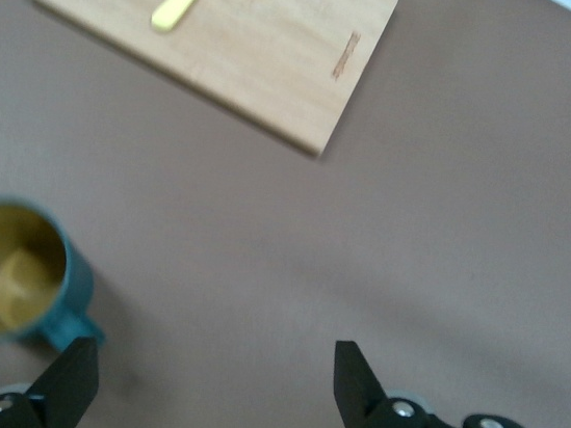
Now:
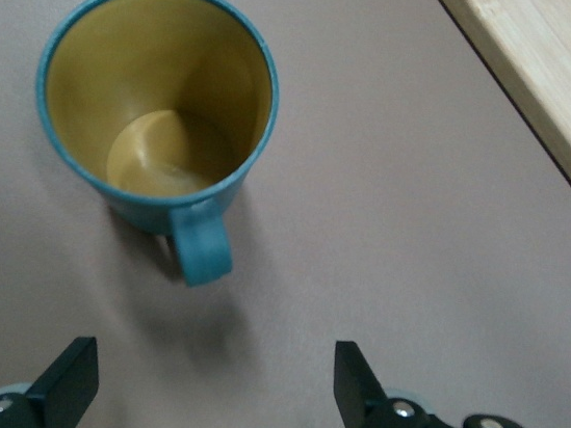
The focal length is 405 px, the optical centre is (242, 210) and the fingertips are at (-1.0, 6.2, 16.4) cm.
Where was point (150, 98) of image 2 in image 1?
out of view
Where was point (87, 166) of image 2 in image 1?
out of view
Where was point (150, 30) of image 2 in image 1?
out of view
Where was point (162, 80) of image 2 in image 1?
[0, 242]
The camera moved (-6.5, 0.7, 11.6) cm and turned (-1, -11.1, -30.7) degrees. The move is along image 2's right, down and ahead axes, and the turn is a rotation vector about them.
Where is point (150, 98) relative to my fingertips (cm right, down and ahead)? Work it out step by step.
Match in image 1: out of view, so can't triangulate
Depth ≈ 21.6 cm
Right of the camera = (x − centre x) × depth / focal length = (150 − 242) × 21.6 / 405 = -4.9 cm
Down from the camera = (y − centre y) × depth / focal length = (98 − 210) × 21.6 / 405 = -6.0 cm
From the fingertips = (right, down, depth) − fingertips = (-4.9, -6.0, 21.6) − (-1.0, 6.2, 16.4) = (-3.9, -12.2, 5.2) cm
Between the fingers? no
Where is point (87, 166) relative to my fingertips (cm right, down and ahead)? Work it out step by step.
Match in image 1: out of view, so can't triangulate
Depth ≈ 16.8 cm
Right of the camera = (x − centre x) × depth / focal length = (87 − 242) × 16.8 / 405 = -6.4 cm
Down from the camera = (y − centre y) × depth / focal length = (166 − 210) × 16.8 / 405 = -1.8 cm
From the fingertips = (right, down, depth) − fingertips = (-6.4, -1.8, 16.8) − (-1.0, 6.2, 16.4) = (-5.4, -8.0, 0.4) cm
Between the fingers? no
